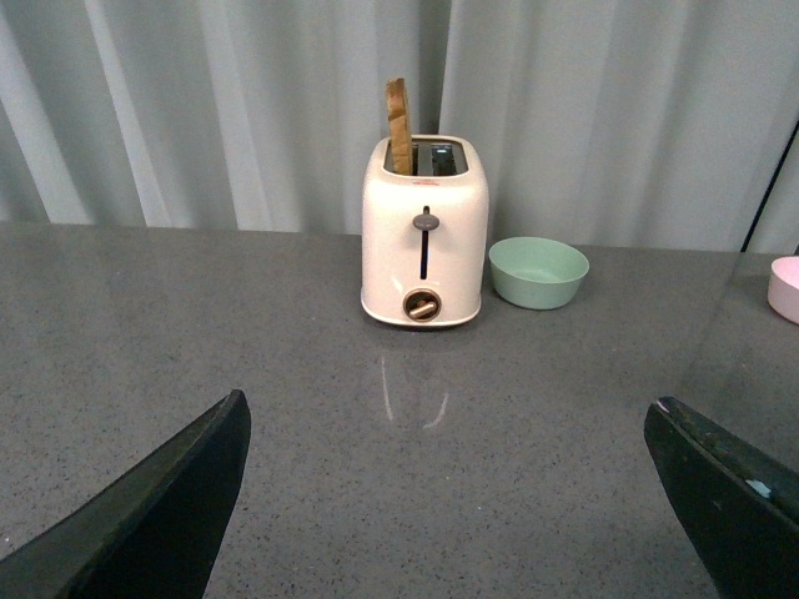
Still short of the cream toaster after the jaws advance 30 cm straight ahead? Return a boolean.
True

